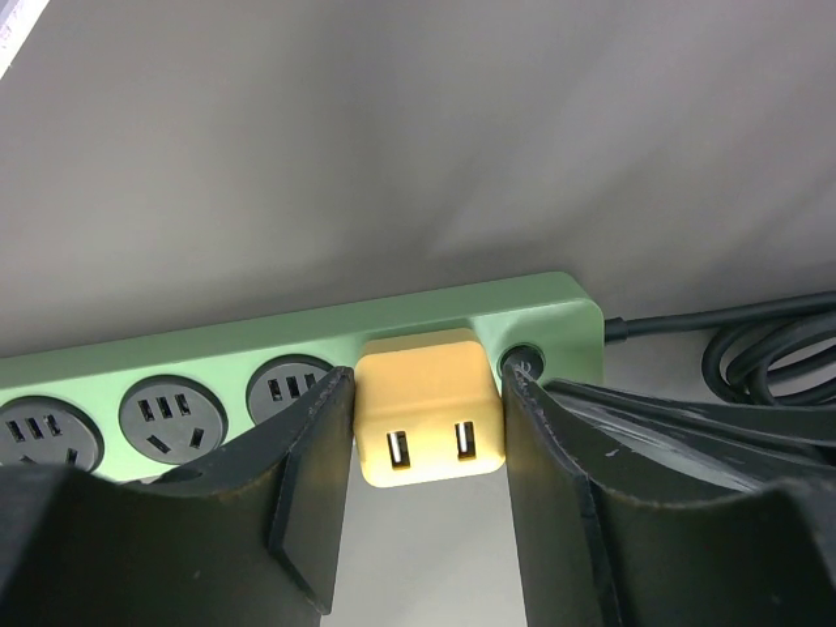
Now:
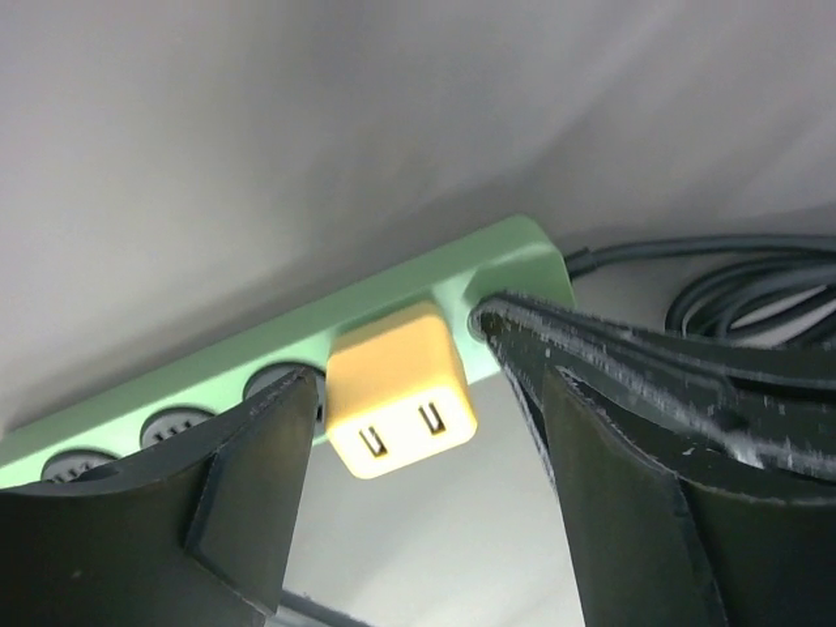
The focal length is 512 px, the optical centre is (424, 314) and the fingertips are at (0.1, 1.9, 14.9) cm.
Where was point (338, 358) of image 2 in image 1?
[369, 362]
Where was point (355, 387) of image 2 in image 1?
[388, 392]
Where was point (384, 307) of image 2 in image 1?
[419, 325]
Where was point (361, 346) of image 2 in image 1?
[394, 356]
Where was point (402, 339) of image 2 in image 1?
[440, 357]
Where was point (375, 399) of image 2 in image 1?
[410, 406]
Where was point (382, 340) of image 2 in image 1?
[418, 354]
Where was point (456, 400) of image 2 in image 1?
[493, 426]
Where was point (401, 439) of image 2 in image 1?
[427, 454]
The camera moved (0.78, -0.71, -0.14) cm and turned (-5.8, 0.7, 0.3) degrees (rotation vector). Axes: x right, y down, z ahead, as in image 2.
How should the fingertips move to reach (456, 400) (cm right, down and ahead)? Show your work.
Match in image 1: (493, 426)
Lens distortion: small
Corrected for the turn = (493, 426) rotated by (5.8, -0.7, -0.3) degrees = (486, 372)
Disparity in x = 486 - 456 = 30 px
Pixels from centre = 486 - 424 = 62 px
Depth = (focal length * move right - pixels from centre * move ahead) / disparity = (512 * 0.78 - 62 * (-0.14)) / 30 = (399.36 - (-8.68)) / 30 = 408.04 / 30 = 13.6 cm
Right of the camera = (x - centre x) * depth / focal length = (456 - 424) * 13.6 / 512 = 0.8 cm
Down from the camera = (y - centre y) * depth / focal length = (400 - 314) * 13.6 / 512 = 2.3 cm
Offset = (right, down, depth) - fingertips = (0.8, 2.3, 13.6) - (0.1, 1.9, 14.9) = (0.7, 0.4, -1.3) cm
Is that point where the fingertips would close? yes
